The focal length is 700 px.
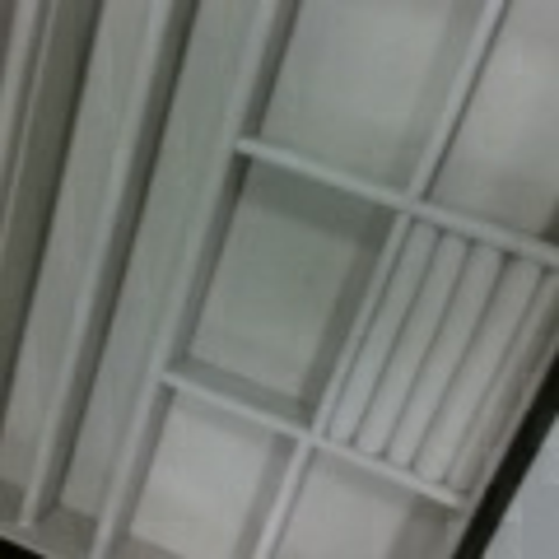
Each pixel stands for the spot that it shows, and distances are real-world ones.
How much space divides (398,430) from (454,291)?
0.049m

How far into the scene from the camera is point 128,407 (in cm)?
25.8

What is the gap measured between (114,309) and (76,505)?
3.22 inches

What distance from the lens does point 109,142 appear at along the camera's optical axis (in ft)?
0.761

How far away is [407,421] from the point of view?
22.3 cm

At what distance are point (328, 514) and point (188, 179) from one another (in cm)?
12.7

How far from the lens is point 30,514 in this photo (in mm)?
259

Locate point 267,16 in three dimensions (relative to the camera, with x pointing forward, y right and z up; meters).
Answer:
(0.195, -0.009, 0.078)

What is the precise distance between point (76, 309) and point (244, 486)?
0.283 ft

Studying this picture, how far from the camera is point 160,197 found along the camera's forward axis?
0.236 m

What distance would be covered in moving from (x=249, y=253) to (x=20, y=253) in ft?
0.256

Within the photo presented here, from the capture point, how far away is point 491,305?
207mm

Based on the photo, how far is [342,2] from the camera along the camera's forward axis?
21.0 centimetres

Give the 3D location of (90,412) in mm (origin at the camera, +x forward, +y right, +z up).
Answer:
(262, -78, -41)

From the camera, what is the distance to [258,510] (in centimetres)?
25.6

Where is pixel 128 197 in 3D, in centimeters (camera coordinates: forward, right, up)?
(22.7, -5.6, 3.3)

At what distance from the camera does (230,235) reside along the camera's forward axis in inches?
9.15

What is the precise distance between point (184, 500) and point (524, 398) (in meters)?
0.130
